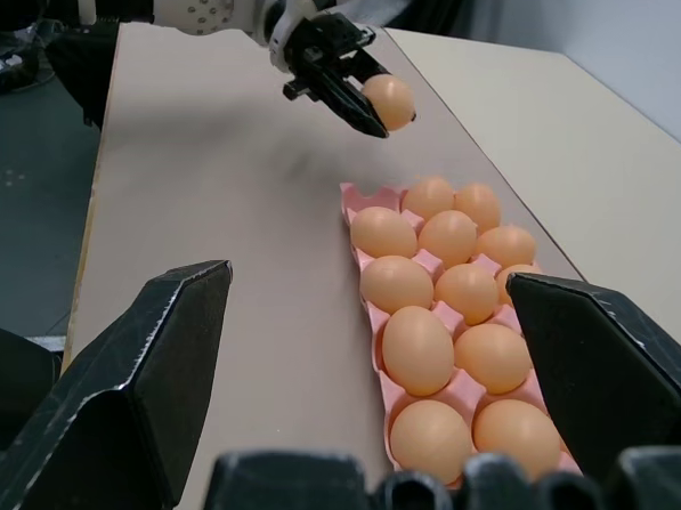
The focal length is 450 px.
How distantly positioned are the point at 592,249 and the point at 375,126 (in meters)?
0.24

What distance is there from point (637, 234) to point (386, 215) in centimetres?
30.3

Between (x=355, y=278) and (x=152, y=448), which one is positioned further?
(x=355, y=278)

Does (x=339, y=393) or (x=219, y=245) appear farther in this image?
(x=219, y=245)

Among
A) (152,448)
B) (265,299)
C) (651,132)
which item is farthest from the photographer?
(651,132)

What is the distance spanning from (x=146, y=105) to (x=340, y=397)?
1.105 feet

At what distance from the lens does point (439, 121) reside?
53.5cm

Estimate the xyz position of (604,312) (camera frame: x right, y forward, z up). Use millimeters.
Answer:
(42, 71, -9)

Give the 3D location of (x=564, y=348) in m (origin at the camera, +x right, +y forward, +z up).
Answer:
(0.041, 0.082, -0.017)

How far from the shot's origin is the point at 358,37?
1.110 feet

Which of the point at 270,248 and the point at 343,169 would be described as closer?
the point at 270,248

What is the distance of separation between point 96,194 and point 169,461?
1.028 ft

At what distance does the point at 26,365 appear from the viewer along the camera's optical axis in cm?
39.9

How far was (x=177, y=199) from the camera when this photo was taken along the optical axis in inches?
13.53

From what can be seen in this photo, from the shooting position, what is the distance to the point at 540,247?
0.40m

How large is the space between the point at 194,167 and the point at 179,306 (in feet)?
1.08

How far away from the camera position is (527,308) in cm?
9.6

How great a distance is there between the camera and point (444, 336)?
244 mm

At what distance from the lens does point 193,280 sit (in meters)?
0.08

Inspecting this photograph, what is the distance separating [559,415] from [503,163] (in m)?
0.45

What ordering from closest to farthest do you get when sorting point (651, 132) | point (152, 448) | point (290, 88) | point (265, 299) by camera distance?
point (152, 448) → point (265, 299) → point (290, 88) → point (651, 132)

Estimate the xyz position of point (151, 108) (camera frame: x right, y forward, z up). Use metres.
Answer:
(-0.179, 0.425, 0.139)

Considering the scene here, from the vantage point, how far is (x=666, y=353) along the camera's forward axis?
2.50 inches
